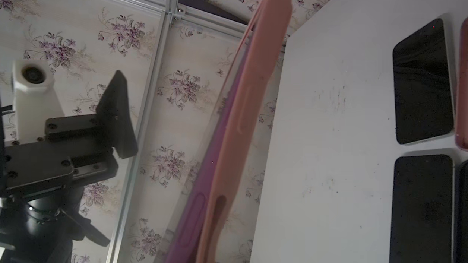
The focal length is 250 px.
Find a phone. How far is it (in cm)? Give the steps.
Pixel: (422, 82)
Edges: (417, 31), (426, 139)
Apparent size = √((426 - 417)² + (139 - 31)²) = 108 px
Physical size ≈ 14.5 cm
Depth = focal length × physical size / apparent size = 250 × 14.5 / 108 = 33.6 cm
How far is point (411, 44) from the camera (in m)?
0.353
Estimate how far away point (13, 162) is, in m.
0.213
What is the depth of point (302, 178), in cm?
55.9
